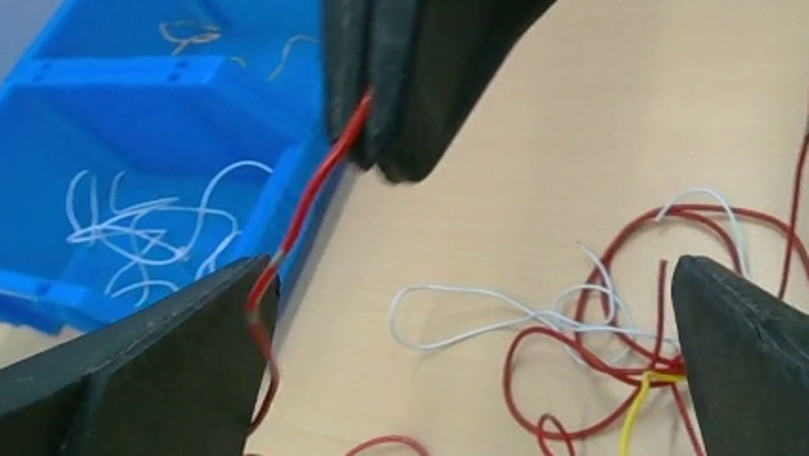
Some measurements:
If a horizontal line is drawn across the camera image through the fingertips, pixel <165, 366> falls below it.
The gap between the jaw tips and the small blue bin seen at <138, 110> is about 41.4 centimetres.
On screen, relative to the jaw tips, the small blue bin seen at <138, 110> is higher.
